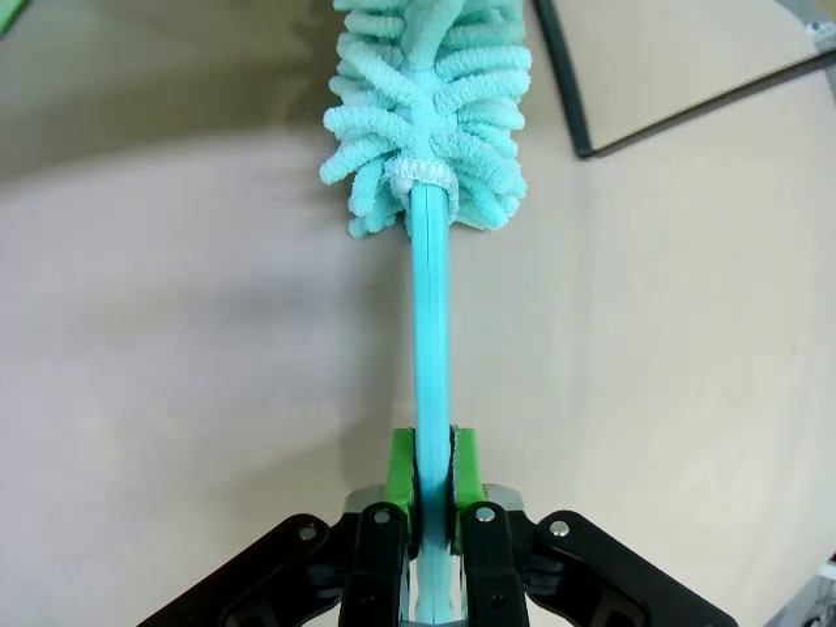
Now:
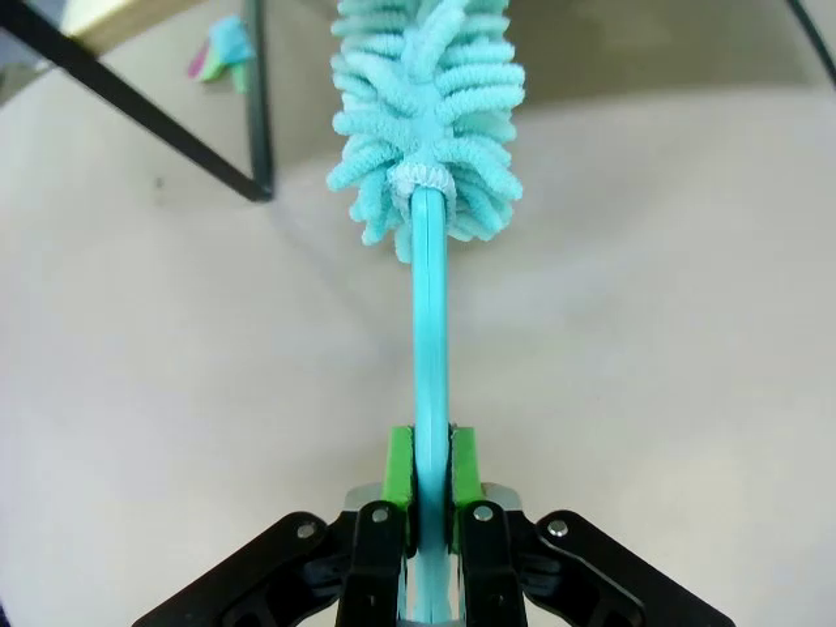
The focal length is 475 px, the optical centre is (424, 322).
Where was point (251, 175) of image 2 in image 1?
out of view
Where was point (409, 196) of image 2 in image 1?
moved
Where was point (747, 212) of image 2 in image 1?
[308, 325]
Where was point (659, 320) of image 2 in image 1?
[140, 470]
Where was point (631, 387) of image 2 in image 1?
[111, 542]
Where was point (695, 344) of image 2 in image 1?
[193, 505]
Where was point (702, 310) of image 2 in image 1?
[204, 463]
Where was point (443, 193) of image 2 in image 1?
moved
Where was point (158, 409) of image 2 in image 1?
out of view
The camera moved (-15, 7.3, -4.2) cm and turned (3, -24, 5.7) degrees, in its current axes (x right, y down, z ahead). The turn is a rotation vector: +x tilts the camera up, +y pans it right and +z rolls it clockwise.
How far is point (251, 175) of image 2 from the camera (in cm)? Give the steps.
Same point in image 1: out of view, so can't triangulate
Depth ≈ 24.6 cm
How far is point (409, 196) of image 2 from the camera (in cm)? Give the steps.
Same point in image 1: it moved, so can't triangulate
Depth ≈ 13.6 cm
